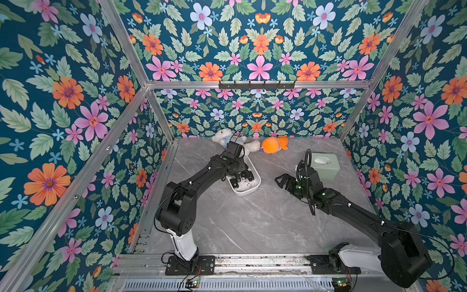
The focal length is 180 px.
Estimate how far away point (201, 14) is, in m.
0.723
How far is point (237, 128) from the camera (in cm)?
120.8
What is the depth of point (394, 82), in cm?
82.1
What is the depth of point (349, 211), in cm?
53.2
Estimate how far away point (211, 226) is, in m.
0.861
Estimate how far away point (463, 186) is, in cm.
56.8
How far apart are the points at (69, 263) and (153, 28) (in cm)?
92.4
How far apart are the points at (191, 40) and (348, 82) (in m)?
0.819
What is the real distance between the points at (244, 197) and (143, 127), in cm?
66.4
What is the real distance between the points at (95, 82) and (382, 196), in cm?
136.7
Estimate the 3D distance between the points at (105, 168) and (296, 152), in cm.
98.6
